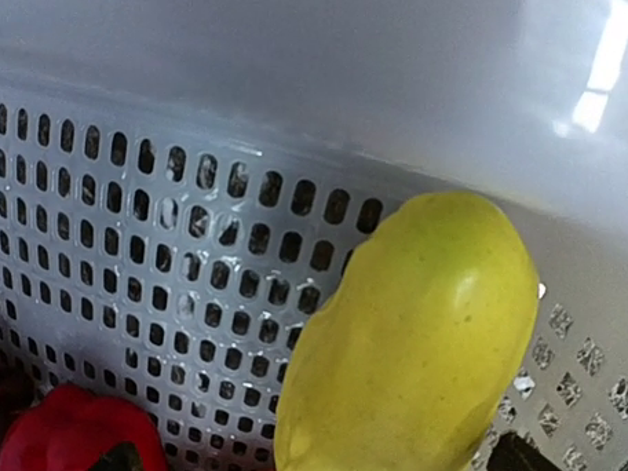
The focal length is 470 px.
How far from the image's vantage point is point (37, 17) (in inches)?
4.82

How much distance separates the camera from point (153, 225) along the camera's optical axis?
142mm

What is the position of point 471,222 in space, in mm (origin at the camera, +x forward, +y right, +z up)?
(88, 31, 2)

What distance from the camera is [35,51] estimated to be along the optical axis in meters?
0.13

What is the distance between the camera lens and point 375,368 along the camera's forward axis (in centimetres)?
9.2

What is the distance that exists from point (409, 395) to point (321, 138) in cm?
7.3

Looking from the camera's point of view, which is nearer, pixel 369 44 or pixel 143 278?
pixel 369 44

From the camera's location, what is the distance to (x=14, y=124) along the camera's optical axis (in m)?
0.13

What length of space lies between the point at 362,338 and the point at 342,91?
2.62 inches

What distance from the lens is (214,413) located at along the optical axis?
17.2cm

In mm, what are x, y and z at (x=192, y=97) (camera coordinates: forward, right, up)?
(128, -35, 39)

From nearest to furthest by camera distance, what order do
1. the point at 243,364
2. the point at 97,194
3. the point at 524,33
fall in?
1. the point at 524,33
2. the point at 97,194
3. the point at 243,364

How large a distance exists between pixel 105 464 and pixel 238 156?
0.283ft

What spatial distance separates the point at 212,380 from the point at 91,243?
6.5 centimetres

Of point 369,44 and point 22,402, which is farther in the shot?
point 22,402

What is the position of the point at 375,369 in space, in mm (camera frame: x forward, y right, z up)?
(93, 12, -27)

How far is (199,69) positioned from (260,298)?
0.236 feet

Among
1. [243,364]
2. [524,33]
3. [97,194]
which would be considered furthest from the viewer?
[243,364]

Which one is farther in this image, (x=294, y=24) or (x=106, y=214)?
(x=106, y=214)

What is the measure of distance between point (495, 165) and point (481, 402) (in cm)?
6.7

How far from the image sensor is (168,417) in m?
0.18

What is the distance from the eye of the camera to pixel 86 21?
12.2 cm

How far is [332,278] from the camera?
14.3cm
